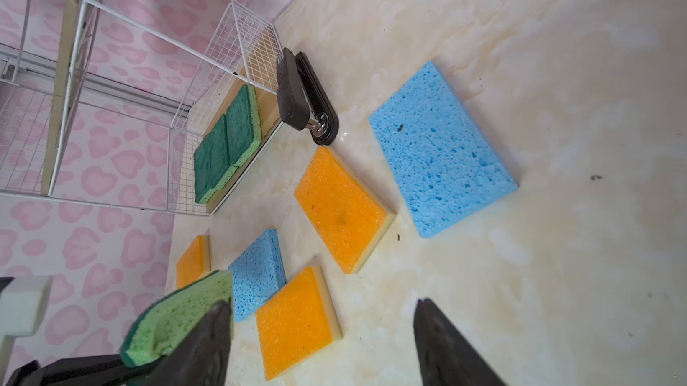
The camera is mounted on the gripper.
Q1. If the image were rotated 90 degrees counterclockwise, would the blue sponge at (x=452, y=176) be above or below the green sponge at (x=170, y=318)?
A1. Above

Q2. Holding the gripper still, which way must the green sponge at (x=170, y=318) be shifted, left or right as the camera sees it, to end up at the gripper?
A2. Right

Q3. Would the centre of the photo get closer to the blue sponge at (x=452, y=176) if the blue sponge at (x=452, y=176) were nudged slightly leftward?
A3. Yes

